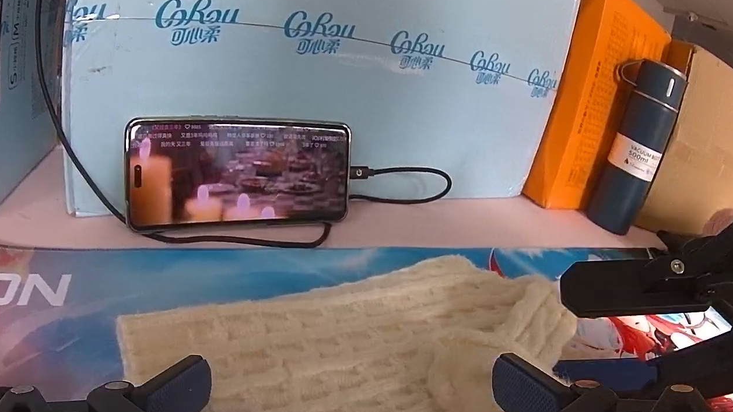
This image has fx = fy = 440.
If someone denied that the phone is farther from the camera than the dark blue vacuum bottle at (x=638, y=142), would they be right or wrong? Right
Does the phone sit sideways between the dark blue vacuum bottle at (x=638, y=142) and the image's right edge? No
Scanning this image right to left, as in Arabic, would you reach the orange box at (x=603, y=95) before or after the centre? Before
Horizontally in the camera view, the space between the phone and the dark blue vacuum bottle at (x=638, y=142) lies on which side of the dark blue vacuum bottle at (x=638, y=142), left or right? Left
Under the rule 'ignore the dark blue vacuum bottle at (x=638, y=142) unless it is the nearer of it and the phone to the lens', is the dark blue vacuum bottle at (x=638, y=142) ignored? Yes
